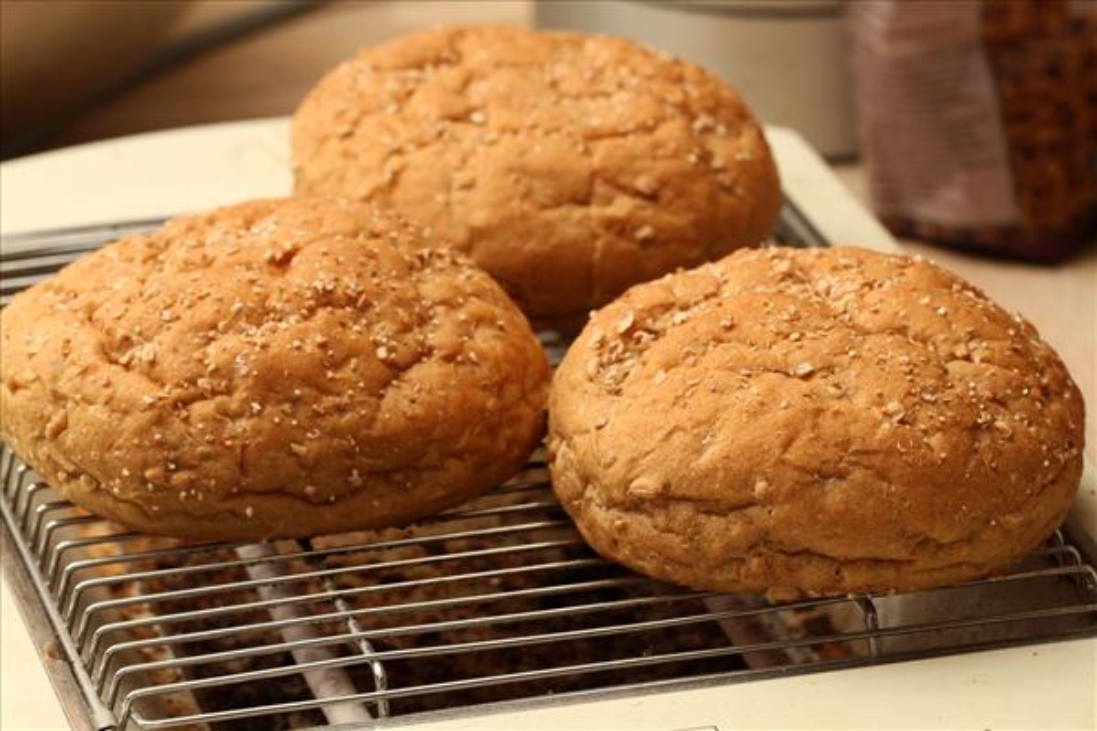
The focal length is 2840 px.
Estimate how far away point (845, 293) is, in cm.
79.0
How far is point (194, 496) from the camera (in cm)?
76.4
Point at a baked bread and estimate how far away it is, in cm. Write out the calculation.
Position in the image: (812, 428)
Opposite edges: (553, 421), (1083, 435)
Size in the image = sqrt((1083 - 553)**2 + (435 - 421)**2) = 530 px
Actual size ~ 14.0 cm
Depth = focal length * actual size / size in the image = 2840 * 14.0 / 530 = 75.0 cm
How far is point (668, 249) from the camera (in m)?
0.877
